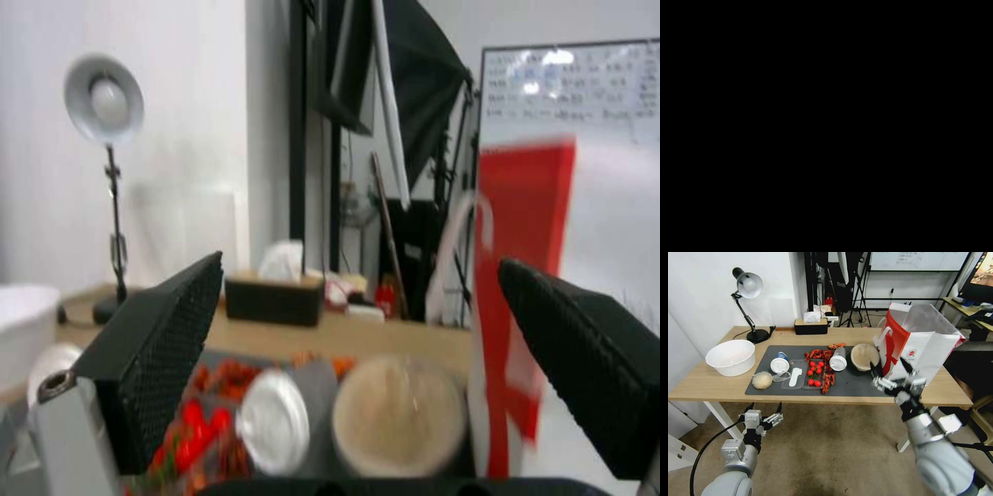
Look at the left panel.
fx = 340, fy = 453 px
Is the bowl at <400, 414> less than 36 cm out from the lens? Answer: no
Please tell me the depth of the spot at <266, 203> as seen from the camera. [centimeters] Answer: 97.6 cm
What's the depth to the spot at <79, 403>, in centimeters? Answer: 6.3 cm
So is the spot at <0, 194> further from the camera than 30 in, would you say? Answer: yes
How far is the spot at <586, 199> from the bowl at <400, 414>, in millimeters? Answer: 331 mm
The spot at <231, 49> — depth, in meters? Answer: 0.830 m
